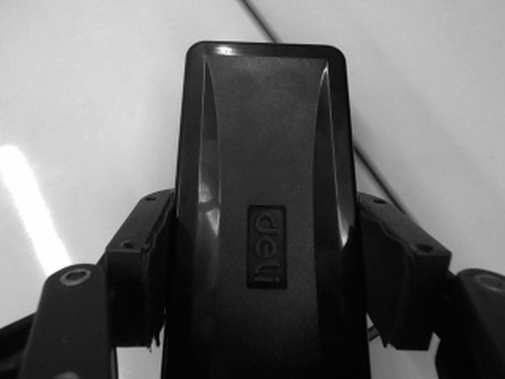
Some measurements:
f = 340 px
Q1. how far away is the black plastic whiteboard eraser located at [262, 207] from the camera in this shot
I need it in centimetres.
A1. 8.0 cm

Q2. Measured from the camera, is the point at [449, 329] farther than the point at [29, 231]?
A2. no

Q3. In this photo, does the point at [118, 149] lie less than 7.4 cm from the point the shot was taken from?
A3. no

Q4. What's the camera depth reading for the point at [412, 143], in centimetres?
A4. 13.8 cm

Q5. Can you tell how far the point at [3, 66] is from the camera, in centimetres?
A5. 13.1 cm

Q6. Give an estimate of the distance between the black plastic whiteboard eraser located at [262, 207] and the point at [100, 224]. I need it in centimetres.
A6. 6.6 cm

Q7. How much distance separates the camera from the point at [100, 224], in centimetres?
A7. 11.5 cm

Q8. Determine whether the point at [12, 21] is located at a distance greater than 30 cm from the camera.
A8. no

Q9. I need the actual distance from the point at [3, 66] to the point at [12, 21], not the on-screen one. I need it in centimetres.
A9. 2.3 cm

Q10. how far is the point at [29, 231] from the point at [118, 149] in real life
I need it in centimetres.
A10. 4.2 cm

